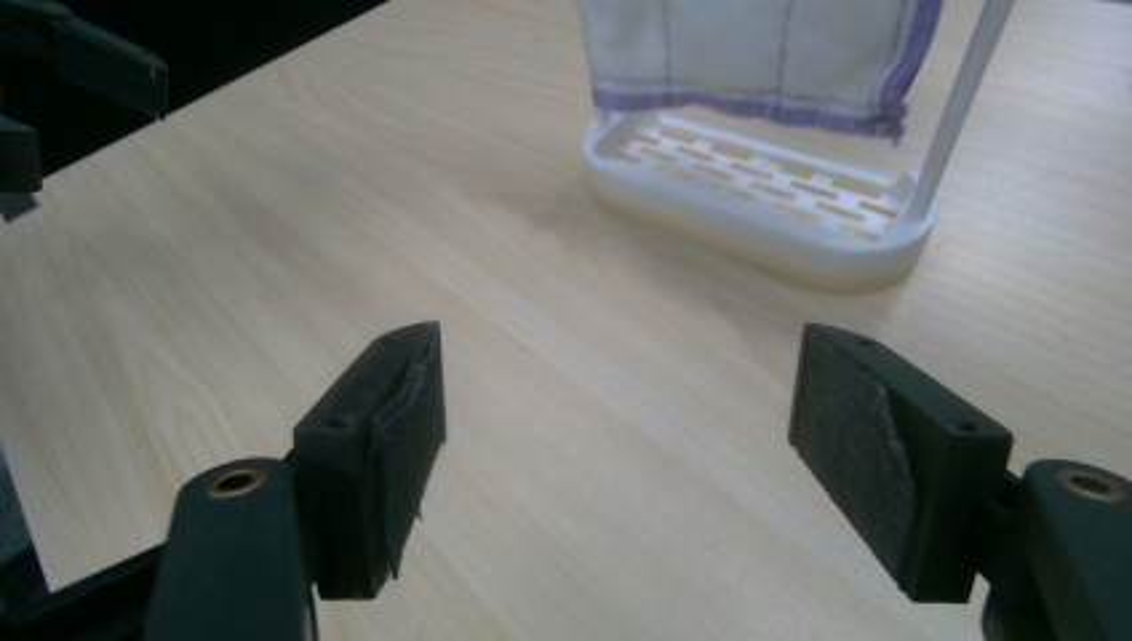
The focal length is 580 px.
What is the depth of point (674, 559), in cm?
18.8
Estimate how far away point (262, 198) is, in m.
0.357
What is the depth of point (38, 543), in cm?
23.1
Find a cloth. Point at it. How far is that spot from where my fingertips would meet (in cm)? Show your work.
Where the fingertips would meet: pixel (610, 365), depth ~ 11.2 cm
Cloth: pixel (807, 62), depth ~ 19.6 cm
Ahead = object depth - fingertip depth = 19.6 - 11.2 = 8.4 cm
Right of the fingertips ~ 7.4 cm
Down from the fingertips ~ -9.7 cm
Total distance = sqrt(ahead**2 + right**2 + down**2) = sqrt(8.4**2 + 7.4**2 + (-9.7)**2) = 14.8 cm
